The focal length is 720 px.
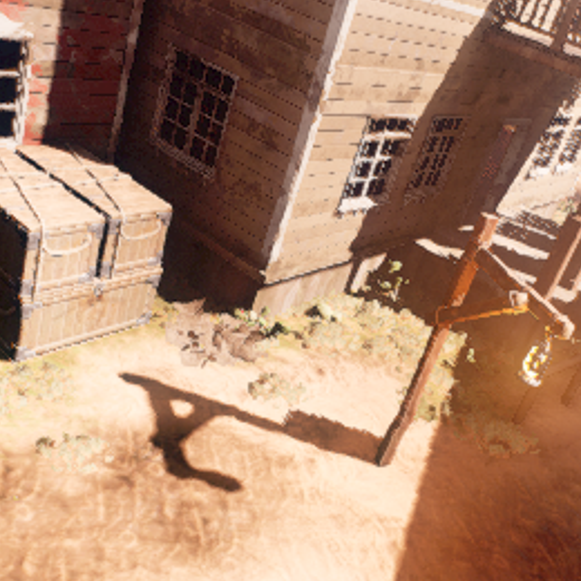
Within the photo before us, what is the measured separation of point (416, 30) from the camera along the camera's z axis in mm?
10000

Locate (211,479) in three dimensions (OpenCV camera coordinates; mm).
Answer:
(-841, 2049, 7776)

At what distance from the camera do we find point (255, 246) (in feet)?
33.4

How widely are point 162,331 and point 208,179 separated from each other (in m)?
2.29

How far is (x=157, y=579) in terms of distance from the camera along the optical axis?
647 cm

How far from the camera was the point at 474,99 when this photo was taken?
1257cm

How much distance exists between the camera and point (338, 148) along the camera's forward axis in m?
10.00

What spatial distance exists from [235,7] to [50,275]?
4.31 m

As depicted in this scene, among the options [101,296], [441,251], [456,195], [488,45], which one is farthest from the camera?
[456,195]

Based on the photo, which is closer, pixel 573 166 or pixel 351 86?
pixel 351 86

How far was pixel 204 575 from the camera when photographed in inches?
262

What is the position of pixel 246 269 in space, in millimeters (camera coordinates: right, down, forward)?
(-597, -294, 10240)

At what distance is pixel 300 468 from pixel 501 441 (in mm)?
3328

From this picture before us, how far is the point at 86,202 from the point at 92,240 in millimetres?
585

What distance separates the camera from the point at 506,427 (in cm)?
1010

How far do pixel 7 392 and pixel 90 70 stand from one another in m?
4.52

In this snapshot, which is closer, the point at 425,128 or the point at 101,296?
the point at 101,296

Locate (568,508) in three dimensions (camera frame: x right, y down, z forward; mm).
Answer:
(3622, 2831, 9059)

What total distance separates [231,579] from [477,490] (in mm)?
3626

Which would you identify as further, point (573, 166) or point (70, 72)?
point (573, 166)

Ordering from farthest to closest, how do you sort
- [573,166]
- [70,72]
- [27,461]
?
[573,166]
[70,72]
[27,461]

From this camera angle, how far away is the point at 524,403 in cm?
1025

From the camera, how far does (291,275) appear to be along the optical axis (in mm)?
10571
